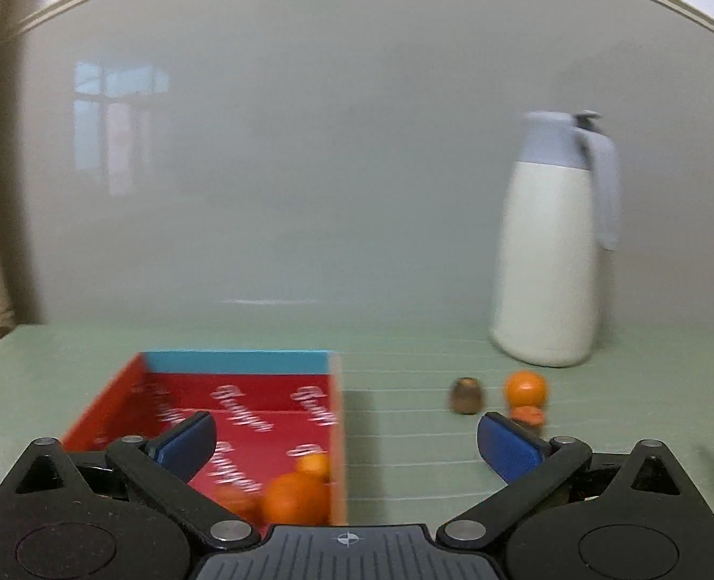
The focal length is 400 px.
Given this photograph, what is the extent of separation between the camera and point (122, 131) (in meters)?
0.47

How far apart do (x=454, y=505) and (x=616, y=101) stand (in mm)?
544

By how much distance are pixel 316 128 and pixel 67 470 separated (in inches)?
18.32

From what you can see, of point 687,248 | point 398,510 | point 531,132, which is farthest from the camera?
point 687,248

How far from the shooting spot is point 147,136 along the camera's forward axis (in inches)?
18.41

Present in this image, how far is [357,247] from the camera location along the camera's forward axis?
50.3 centimetres

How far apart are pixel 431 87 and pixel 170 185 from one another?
36.1cm

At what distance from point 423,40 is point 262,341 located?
0.43 m

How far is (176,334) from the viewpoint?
18.99 inches

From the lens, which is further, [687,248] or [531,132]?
[687,248]

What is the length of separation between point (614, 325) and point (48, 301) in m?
0.92

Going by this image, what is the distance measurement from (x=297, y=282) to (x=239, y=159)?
178 mm

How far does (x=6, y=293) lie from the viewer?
496 mm

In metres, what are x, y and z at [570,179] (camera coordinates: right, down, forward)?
(0.207, -0.110, 0.340)

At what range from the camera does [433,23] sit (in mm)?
418

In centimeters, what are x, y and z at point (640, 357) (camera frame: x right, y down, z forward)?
(35.9, 7.8, 40.7)

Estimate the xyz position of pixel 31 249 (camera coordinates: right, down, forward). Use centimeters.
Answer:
(-55.5, -8.2, 51.6)

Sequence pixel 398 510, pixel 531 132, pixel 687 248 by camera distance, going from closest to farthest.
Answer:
pixel 398 510, pixel 531 132, pixel 687 248

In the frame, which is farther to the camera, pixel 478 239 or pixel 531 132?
pixel 478 239

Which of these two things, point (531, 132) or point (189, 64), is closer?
point (531, 132)

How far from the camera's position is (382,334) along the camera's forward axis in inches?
19.22

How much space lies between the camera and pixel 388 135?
46.3 centimetres

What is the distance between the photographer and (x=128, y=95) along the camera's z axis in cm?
45.0
